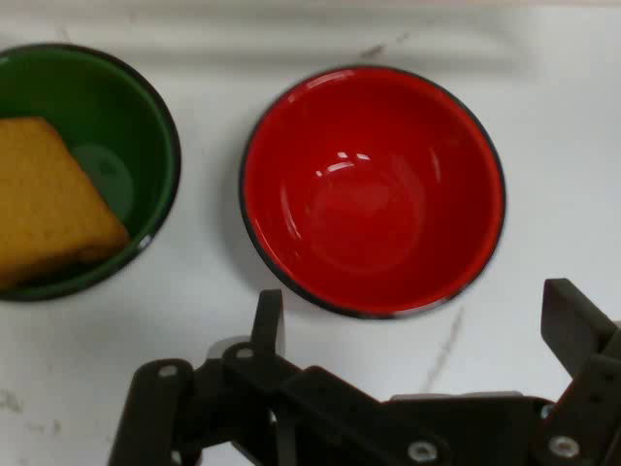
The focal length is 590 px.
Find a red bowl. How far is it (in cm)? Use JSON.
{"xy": [374, 189], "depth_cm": 37.6}
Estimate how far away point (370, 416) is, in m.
0.104
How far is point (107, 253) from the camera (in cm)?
33.8
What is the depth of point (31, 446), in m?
0.323
